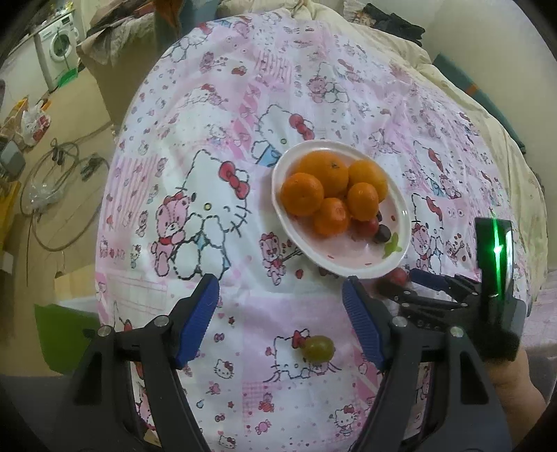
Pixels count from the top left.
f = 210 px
Comparing how far the patterned cloth seen at column 248, row 87 and the mandarin seen at column 326, row 165 are from the camera, the farther is the patterned cloth.
Looking through the camera, the plate seen at column 345, row 255 is about twenty-four centimetres away.
The depth of the small orange seen at column 302, row 196 is twenty-one centimetres.
The width of the small orange seen at column 302, row 196 is four centimetres.
The mandarin seen at column 326, row 165 and the plate seen at column 345, row 255 sit about ten centimetres from each other.
